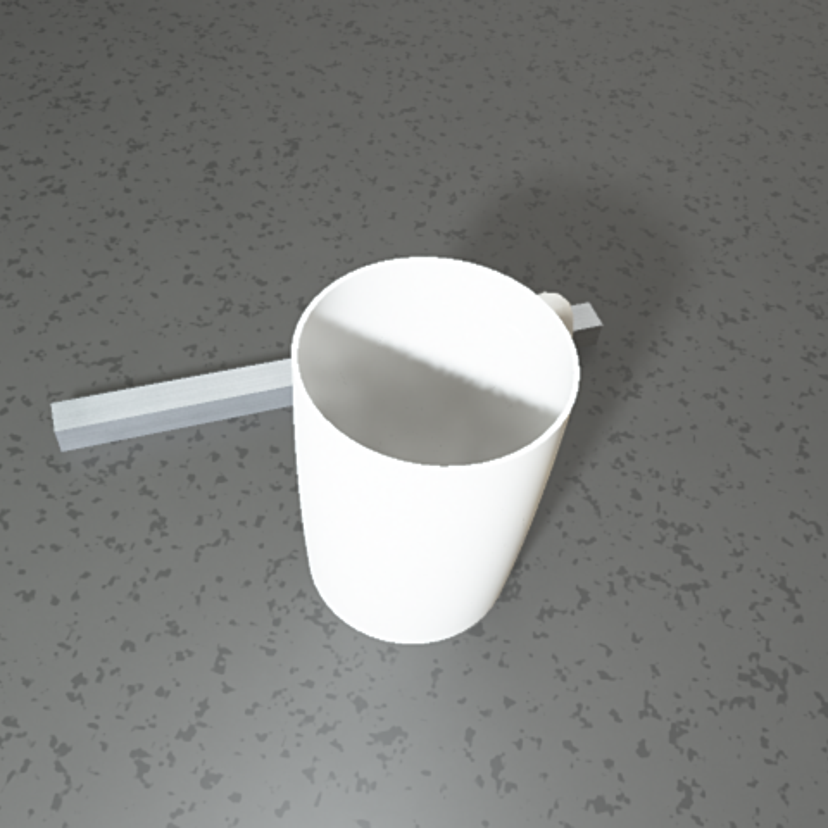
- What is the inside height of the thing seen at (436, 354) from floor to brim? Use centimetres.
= 9
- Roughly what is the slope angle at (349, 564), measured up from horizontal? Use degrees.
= 87
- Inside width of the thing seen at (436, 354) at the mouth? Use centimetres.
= 7
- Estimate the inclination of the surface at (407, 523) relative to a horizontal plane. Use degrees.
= 89
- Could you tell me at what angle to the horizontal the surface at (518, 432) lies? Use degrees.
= 88
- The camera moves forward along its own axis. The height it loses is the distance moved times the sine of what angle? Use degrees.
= 51
